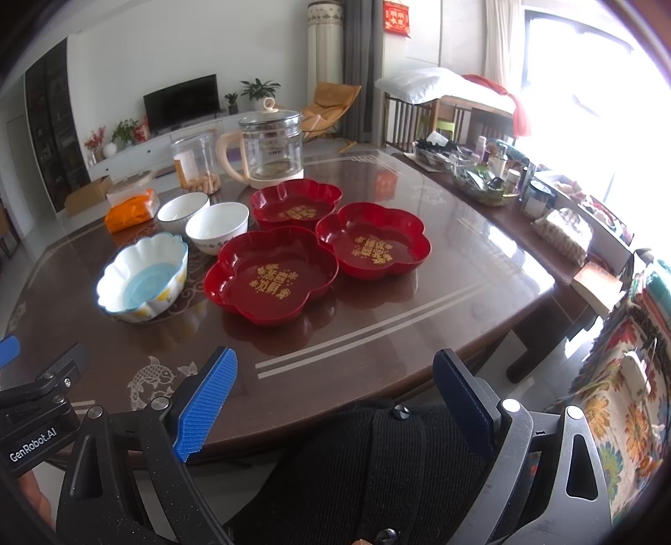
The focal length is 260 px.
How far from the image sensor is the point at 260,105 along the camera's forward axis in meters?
2.32

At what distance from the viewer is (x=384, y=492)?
139 mm

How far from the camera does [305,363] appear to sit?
0.28 meters

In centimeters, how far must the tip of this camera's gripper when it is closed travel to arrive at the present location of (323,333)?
18.3

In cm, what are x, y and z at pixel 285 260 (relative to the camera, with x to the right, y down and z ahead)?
(-7.1, -2.6, 39.2)

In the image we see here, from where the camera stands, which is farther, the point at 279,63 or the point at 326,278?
the point at 279,63

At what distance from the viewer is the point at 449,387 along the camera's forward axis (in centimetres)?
9.0

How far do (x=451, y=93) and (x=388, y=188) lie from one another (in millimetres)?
1663

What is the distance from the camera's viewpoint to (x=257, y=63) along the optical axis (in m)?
2.02

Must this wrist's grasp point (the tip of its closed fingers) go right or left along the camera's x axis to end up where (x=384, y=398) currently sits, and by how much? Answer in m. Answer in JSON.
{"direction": "right", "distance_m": 0.054}

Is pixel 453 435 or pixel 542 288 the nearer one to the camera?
pixel 453 435

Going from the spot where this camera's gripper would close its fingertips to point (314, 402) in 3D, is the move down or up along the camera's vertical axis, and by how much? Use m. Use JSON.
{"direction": "down", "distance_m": 0.093}

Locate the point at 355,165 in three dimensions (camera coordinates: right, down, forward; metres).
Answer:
(0.067, -0.326, 0.704)

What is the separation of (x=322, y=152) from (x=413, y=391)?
228.3 cm

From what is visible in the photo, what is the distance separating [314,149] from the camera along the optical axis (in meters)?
2.24

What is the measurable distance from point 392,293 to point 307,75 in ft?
10.09

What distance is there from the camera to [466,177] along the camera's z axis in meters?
0.71

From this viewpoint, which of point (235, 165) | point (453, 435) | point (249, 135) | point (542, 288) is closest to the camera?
point (453, 435)

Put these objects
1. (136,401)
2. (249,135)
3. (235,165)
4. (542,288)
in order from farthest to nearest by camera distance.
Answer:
(235,165), (249,135), (542,288), (136,401)

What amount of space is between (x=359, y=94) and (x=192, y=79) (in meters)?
1.82

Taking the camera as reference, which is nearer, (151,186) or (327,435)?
(327,435)

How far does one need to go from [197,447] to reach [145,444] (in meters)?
0.02

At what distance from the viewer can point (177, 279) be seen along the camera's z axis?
314 millimetres

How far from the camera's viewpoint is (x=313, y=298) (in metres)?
0.31

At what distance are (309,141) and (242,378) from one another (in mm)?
2663

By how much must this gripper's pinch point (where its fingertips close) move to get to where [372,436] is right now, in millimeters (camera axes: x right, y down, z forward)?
(31, 92, 50)

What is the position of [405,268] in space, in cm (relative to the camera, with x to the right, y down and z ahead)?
(10.2, -1.3, 35.0)
